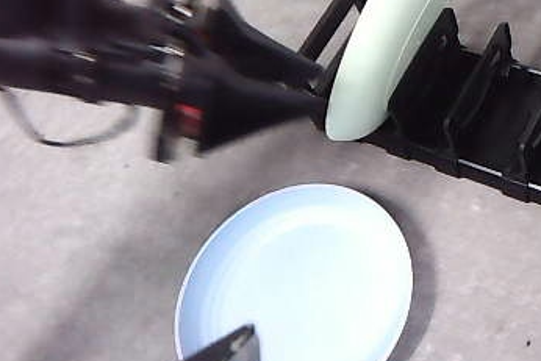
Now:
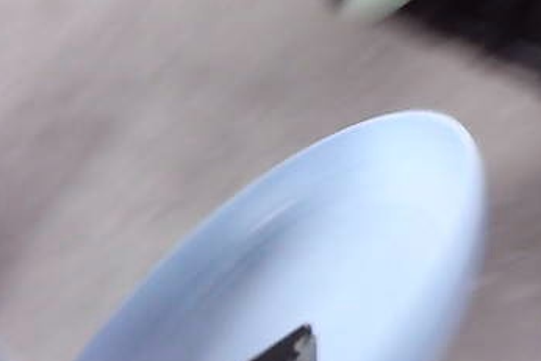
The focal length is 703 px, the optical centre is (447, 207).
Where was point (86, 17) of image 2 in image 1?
[110, 158]
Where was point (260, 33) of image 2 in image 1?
[257, 161]
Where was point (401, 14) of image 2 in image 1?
[375, 138]
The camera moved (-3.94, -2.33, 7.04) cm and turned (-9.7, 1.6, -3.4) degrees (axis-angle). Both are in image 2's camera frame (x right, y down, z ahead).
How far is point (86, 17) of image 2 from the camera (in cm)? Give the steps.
Match in image 1: (110, 158)
Lens distortion: small
Corrected for the turn = (110, 158) rotated by (9.7, -1.6, 3.4) degrees = (82, 13)
Parallax in x = 82 − 86 = -4 px, too small to triangulate
Estimated depth ≈ 60.0 cm
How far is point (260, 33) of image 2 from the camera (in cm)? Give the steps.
Match in image 1: (257, 161)
Lens distortion: small
Corrected for the turn = (257, 161) rotated by (9.7, -1.6, 3.4) degrees = (237, 26)
Parallax in x = 237 − 260 = -23 px
Pixels from centre = 237 − 447 = -210 px
Depth = (focal length × move right − pixels from centre × move ahead) / parallax = (703 × (-3.94) − (-210) × 7.04) / (-23) = (-2769.82 − (-1478.4)) / (-23) = -1291.42 / (-23) = 56.1 cm
